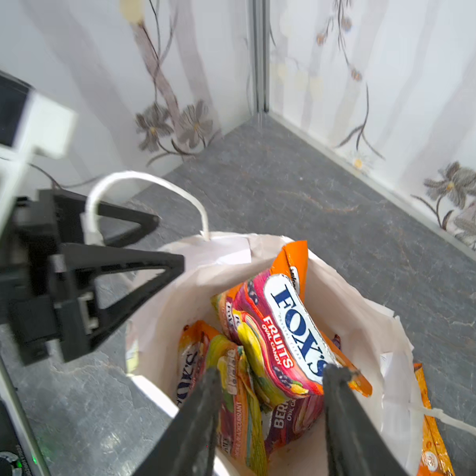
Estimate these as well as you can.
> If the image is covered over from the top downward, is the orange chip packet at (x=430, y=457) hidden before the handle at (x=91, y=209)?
no
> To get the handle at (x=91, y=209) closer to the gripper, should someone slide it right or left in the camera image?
right
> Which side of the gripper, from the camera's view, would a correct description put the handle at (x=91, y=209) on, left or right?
left
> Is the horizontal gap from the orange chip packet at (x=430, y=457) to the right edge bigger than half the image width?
no
